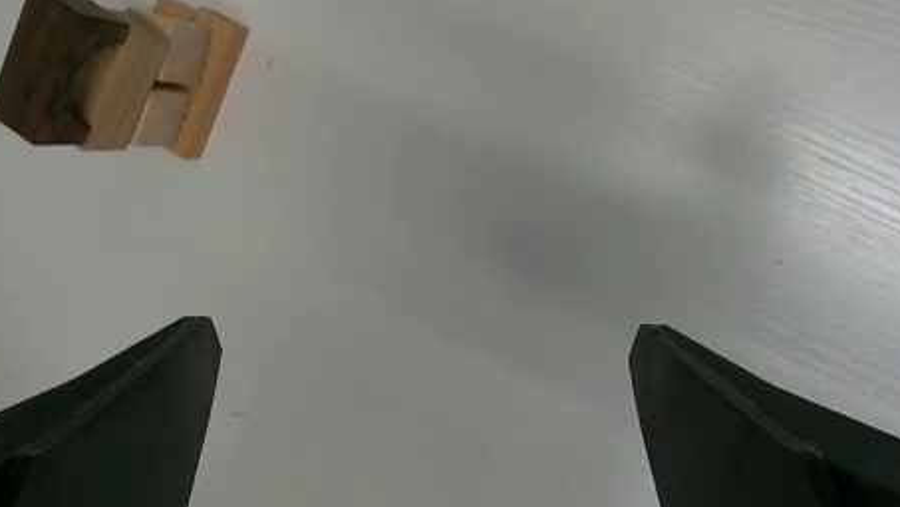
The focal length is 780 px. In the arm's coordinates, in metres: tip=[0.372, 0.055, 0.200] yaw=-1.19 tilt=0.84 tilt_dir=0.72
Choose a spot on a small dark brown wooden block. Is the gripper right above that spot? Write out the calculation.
Small dark brown wooden block: at (66, 30)
Where the gripper would land: (589, 243)
Offset right in the picture ≈ -0.193 m
Offset up in the picture ≈ 0.090 m
Picture right, in the arm's axes = (cos(yaw), sin(yaw)) = (cos(-1.19), sin(-1.19)) = (0.372, -0.928)
Picture up, in the arm's axes = (-sin(yaw), cos(yaw)) = (0.928, 0.372)
Move = offset right × picture right + offset up × picture up = -0.193 × (0.372, -0.928) + 0.090 × (0.928, 0.372) = (0.012, 0.213) m
Target = tip + move = (0.372, 0.055) + (0.012, 0.213) = (0.384, 0.268) m
Distance to move = √(0.012² + 0.213²) = 0.213 m
Lined up (within 0.02 m)? 0.213 ≥ 0.02, so no
